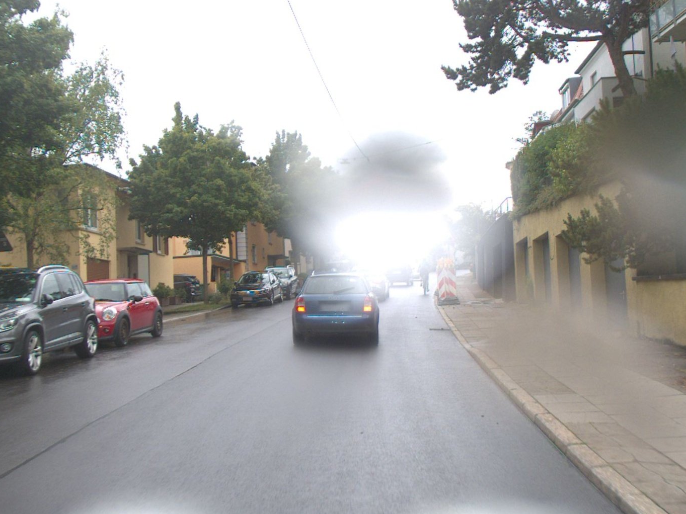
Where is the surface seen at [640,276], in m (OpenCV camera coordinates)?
(5.27, 0.33, 14.71)

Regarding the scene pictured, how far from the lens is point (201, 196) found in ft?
130

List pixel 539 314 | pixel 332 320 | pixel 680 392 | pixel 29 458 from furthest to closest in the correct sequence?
pixel 539 314 → pixel 332 320 → pixel 680 392 → pixel 29 458

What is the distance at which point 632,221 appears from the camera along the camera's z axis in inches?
539

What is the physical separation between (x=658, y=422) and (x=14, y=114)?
11522 mm

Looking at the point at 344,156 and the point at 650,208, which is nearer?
the point at 650,208

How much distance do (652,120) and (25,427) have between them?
956cm

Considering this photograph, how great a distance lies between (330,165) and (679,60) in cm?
5497

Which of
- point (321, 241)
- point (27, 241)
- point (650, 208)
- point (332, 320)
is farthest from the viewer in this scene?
point (321, 241)

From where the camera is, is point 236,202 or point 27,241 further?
point 236,202

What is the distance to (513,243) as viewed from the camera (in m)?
30.4

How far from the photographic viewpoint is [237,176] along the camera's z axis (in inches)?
1406

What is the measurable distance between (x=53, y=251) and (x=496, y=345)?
1984cm

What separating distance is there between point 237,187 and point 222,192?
2.66 metres

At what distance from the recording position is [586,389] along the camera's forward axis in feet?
29.6

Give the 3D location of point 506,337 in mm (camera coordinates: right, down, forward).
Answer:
(3163, 1493, 15946)

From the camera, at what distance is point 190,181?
3546 centimetres

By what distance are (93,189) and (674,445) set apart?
95.6ft

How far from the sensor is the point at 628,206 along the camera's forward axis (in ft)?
43.6

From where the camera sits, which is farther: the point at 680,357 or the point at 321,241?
the point at 321,241

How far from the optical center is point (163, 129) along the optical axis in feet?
119

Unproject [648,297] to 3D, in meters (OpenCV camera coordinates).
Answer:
(5.27, 0.68, 14.34)

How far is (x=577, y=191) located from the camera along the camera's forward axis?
19.6m
